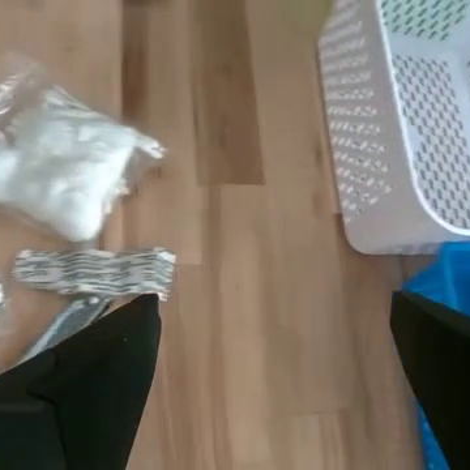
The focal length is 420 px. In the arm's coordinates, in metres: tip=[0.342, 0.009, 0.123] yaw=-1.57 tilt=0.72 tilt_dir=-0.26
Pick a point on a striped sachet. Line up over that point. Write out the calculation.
Striped sachet: at (95, 272)
Where the gripper would land: (206, 346)
Error right in the picture ~ -0.061 m
Error up in the picture ~ 0.035 m
Picture right, in the arm's axes = (cos(yaw), sin(yaw)) = (cos(-1.57), sin(-1.57)) = (0.001, -1.000)
Picture up, in the arm's axes = (-sin(yaw), cos(yaw)) = (1.000, 0.001)
Move = error right * picture right + error up * picture up = -0.061 * (0.001, -1.000) + 0.035 * (1.000, 0.001) = (0.035, 0.061) m
Goal = tip + move = (0.342, 0.009) + (0.035, 0.061) = (0.377, 0.070) m
Distance to move = sqrt(0.035**2 + 0.061**2) = 0.070 m
Lined up before the move (within 0.02 m)? 0.070 >= 0.02, so no
